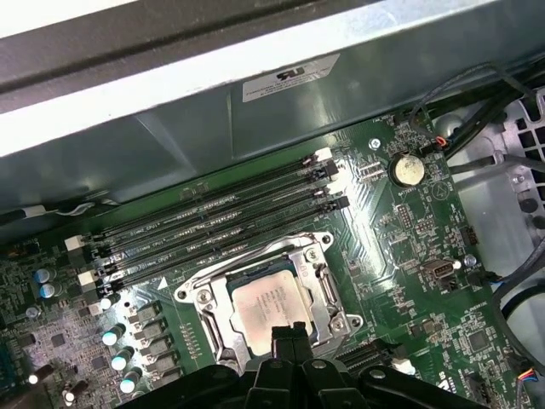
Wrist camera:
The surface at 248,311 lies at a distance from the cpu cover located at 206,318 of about 2.5 cm.
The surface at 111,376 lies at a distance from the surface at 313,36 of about 21.2 cm.
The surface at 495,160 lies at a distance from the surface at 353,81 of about 17.3 cm.
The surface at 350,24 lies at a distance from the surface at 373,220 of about 16.7 cm.
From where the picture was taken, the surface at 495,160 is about 24.2 cm away.
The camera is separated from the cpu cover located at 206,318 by 20.0 cm.
